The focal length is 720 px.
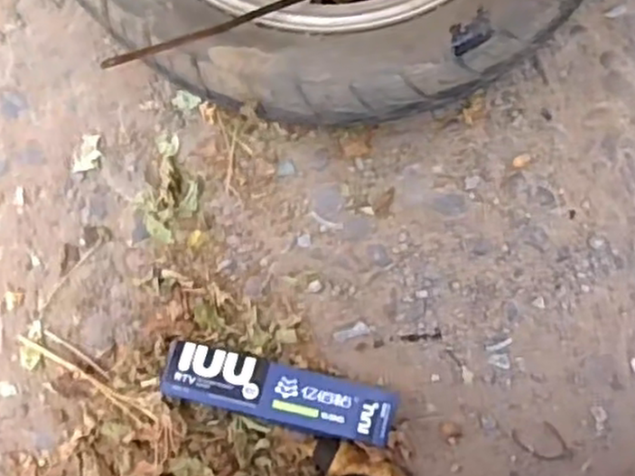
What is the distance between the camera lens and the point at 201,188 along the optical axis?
0.581 metres

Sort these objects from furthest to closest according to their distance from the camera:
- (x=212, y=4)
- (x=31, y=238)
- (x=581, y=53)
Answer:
(x=31, y=238) > (x=581, y=53) > (x=212, y=4)

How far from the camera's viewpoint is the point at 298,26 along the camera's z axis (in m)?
0.484

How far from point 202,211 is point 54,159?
122mm

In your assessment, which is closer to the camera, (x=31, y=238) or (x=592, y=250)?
(x=592, y=250)

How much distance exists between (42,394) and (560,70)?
19.06 inches

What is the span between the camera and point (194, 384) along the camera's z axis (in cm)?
54.6

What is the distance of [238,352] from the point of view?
1.846ft

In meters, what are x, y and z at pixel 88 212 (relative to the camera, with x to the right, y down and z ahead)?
(-0.178, -0.020, 0.594)

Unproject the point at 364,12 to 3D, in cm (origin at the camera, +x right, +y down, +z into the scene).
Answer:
(3.2, -15.1, 48.4)

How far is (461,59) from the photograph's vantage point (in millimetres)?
466

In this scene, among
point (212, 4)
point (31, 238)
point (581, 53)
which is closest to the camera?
point (212, 4)

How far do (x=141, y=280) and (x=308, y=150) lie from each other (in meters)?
0.168

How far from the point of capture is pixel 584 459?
0.551 m

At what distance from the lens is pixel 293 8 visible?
0.491 metres

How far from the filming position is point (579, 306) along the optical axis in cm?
54.7

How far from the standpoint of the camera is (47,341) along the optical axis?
0.600 metres

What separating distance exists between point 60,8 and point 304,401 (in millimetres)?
355

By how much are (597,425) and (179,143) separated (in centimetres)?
39.9

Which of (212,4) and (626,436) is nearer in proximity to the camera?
(212,4)

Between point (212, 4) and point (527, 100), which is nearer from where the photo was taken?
point (212, 4)

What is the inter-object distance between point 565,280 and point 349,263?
0.563 feet

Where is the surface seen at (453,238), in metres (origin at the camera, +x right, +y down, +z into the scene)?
(0.107, 0.000, 0.555)
